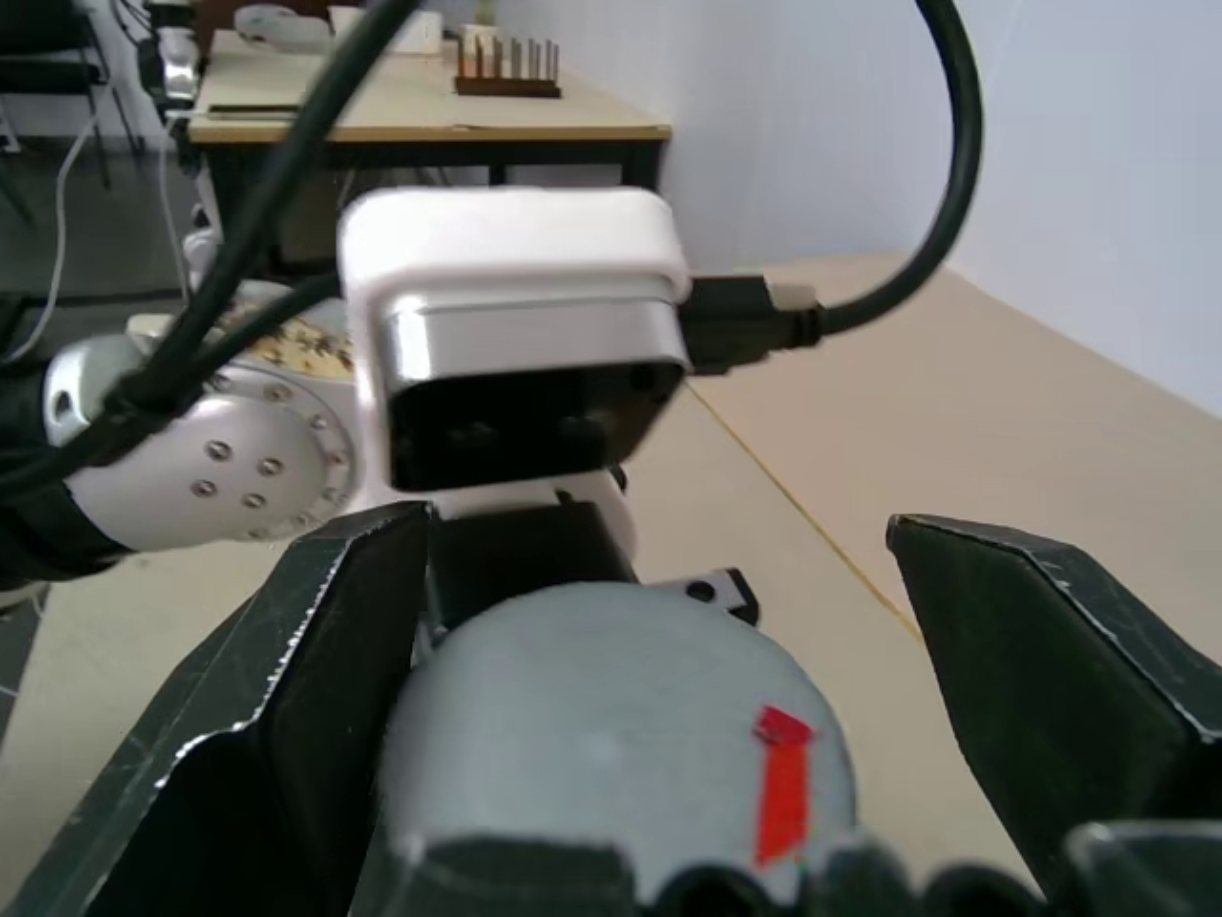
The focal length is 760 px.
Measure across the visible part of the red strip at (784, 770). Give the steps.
True size ≈ 1.5 cm
Endpoints: (784, 713), (786, 854)
Size in pixels = √((786 − 784)² + (854 − 713)²) = 141 px
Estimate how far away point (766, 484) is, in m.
0.475
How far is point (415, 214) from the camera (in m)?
0.099
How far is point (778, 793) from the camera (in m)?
0.075
